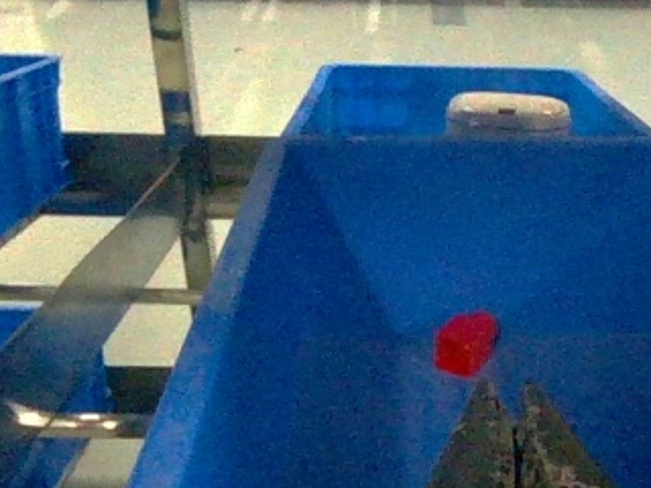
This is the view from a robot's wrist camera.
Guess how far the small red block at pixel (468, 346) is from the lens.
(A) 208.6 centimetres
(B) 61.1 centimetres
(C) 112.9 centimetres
B
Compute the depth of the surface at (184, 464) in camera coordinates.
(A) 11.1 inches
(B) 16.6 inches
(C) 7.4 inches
A
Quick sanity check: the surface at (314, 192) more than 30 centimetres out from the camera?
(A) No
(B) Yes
B
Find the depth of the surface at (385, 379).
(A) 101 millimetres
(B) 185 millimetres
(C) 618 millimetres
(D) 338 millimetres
C
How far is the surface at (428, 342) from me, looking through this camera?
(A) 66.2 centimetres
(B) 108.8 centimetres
A
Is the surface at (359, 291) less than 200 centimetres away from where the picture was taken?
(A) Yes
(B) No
A
